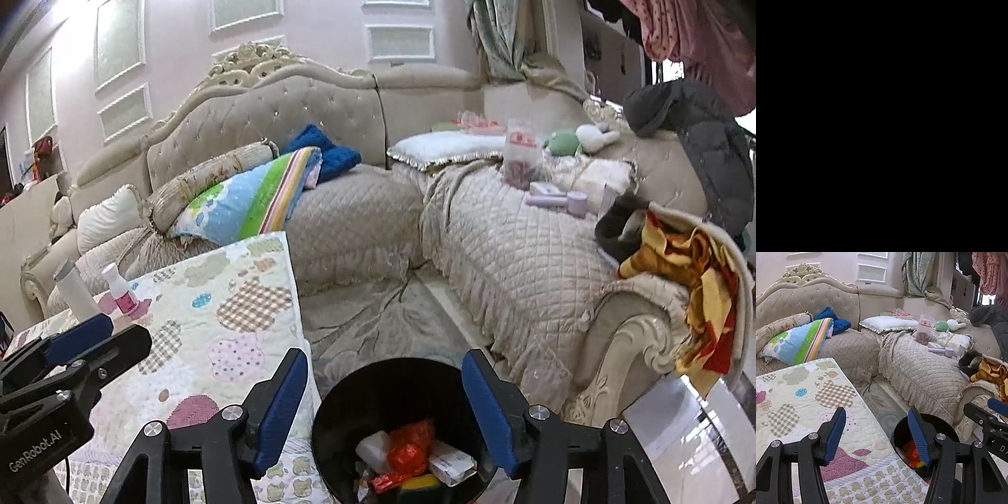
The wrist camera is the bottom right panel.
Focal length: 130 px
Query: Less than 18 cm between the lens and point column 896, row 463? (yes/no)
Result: No
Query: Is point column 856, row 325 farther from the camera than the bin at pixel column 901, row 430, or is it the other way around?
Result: I'd go with point column 856, row 325.
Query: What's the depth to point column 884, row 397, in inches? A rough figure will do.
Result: Estimated at 45 in.
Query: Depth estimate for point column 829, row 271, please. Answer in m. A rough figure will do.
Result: It's about 1.23 m away.
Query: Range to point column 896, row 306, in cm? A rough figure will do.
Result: Somewhere near 182 cm.
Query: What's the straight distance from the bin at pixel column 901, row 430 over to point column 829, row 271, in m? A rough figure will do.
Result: The distance is about 1.91 m.
